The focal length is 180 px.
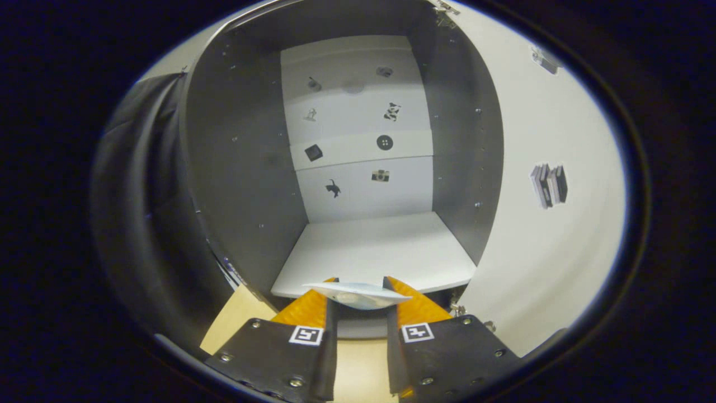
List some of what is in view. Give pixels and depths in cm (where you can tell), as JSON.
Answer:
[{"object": "hinge", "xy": [456, 308]}, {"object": "white back panel", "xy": [358, 129], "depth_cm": 40.5}, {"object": "tan wooden tabletop", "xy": [235, 319], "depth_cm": 44.1}, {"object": "cabinet", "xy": [246, 168], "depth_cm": 24.3}]

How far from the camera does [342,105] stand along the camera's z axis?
0.38 metres

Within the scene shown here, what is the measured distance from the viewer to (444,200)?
0.39 meters

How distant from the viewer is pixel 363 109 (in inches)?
15.03

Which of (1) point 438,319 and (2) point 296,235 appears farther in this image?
(2) point 296,235

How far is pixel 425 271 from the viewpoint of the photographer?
10.55 inches

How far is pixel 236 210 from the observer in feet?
0.71

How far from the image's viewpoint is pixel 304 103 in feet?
1.22

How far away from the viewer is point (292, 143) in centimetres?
41.6

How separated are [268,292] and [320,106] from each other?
1.546 feet

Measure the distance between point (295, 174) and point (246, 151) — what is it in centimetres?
20.7

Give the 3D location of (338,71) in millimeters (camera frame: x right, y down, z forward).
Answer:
(-59, -394, 332)

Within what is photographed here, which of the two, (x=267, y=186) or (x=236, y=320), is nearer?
(x=267, y=186)

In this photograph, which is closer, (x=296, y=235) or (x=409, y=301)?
(x=409, y=301)

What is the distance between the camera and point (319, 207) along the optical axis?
49.7cm

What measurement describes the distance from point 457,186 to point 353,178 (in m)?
0.25

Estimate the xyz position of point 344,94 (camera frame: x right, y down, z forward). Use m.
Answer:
(-0.041, -0.318, 0.364)

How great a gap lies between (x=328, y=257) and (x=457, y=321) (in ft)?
0.97
